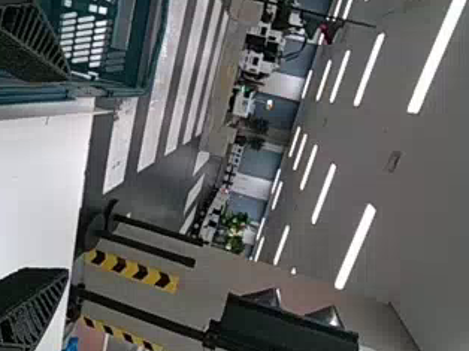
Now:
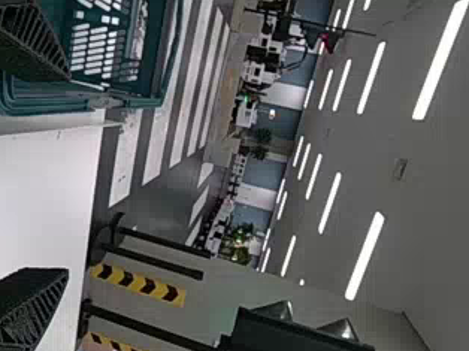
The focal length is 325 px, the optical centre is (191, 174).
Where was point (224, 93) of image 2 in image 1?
[222, 81]
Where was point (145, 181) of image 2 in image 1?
[140, 168]
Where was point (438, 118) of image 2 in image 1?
[432, 112]
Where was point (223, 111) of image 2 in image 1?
[220, 99]
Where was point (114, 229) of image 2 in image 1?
[108, 216]
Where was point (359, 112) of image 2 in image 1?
[355, 104]
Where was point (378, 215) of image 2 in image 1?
[370, 207]
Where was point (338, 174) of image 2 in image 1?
[332, 165]
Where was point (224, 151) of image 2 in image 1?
[220, 140]
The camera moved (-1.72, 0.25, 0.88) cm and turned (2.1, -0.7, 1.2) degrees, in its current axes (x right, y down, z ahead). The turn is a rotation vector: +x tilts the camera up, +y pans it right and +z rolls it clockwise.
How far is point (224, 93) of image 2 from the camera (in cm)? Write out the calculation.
In image 1: (222, 81)
Lens distortion: small
Without the rotation = (222, 81) rotated by (-2.1, 0.7, -1.2) degrees = (224, 93)
Disparity in x = 224 − 224 = 0 px, too small to triangulate
Depth ≈ 690.1 cm
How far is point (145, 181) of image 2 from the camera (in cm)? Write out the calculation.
In image 1: (140, 168)
Lens distortion: small
Without the rotation = (140, 168) rotated by (-2.1, 0.7, -1.2) degrees = (144, 181)
Disparity in x = 144 − 145 = -1 px, too small to triangulate
Depth ≈ 341.9 cm
